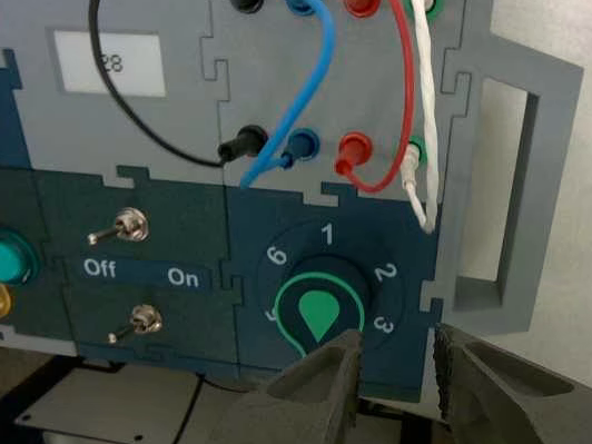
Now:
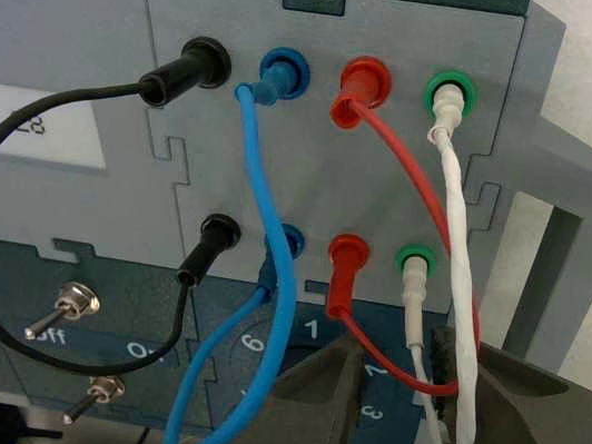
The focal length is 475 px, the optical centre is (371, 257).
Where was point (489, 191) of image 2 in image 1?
[462, 81]
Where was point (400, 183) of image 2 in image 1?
[393, 80]
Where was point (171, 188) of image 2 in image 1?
[216, 106]
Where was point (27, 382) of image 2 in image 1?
[76, 327]
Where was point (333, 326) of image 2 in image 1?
[345, 229]
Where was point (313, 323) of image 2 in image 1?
[328, 227]
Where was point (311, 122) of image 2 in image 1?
[323, 36]
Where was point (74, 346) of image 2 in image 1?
[121, 278]
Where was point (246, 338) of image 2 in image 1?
[271, 251]
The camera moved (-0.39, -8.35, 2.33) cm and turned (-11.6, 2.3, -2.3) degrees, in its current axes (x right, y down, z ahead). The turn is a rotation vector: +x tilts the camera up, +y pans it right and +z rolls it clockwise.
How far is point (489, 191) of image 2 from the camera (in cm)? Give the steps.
In image 1: (462, 81)
Lens distortion: small
Without the rotation = (462, 81) rotated by (11.6, -2.3, 2.3) degrees = (460, -33)
Parallax in y = -33 - 191 = -224 px
Pixels from centre = -33 - 257 = -290 px
Depth = (focal length · move down - pixels from centre · move ahead) / parallax = (475 · (-8.35) - (-290) · 2.33) / (-224) = (-3966.25 - (-675.7)) / (-224) = -3290.55 / (-224) = 14.7 cm
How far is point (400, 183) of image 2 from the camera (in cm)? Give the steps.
In image 1: (393, 80)
Lens distortion: small
Without the rotation = (393, 80) rotated by (11.6, -2.3, 2.3) degrees = (385, -39)
Parallax in y = -39 - 183 = -222 px
Pixels from centre = -39 - 257 = -296 px
Depth = (focal length · move down - pixels from centre · move ahead) / parallax = (475 · (-8.35) - (-296) · 2.33) / (-222) = (-3966.25 - (-689.68)) / (-222) = -3276.57 / (-222) = 14.8 cm
